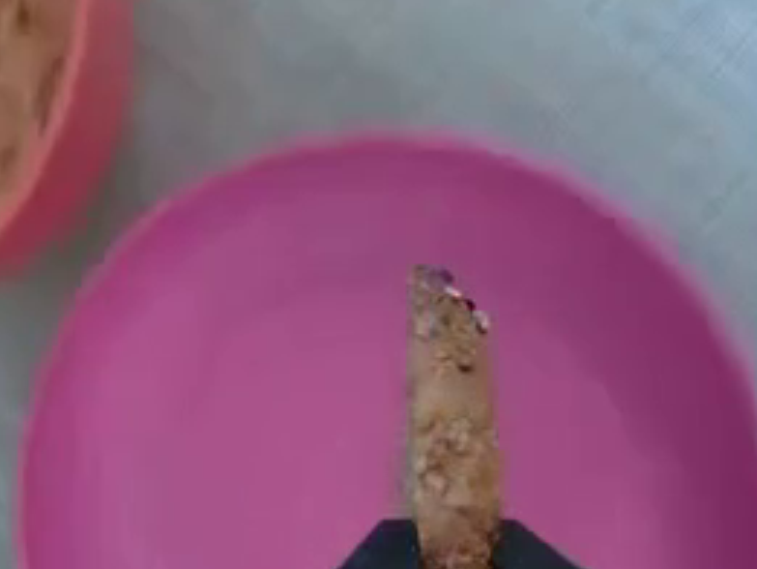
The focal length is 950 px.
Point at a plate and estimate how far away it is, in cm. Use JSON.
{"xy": [207, 474], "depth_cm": 26.5}
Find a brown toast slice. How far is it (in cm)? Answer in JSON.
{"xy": [451, 521], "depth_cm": 10.1}
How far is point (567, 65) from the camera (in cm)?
24.1
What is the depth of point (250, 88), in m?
0.260
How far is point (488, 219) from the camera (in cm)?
23.5
